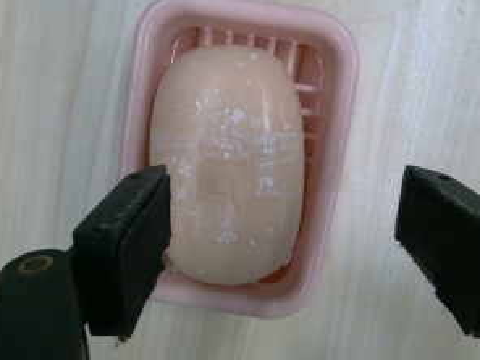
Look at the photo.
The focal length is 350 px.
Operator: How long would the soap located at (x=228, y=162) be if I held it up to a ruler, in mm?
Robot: 86 mm
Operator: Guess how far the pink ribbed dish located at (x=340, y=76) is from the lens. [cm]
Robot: 13 cm
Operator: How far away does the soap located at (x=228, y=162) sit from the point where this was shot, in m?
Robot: 0.12 m
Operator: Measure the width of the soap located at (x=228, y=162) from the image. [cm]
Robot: 5 cm
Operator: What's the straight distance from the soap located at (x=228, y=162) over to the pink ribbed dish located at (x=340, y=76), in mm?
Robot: 51 mm
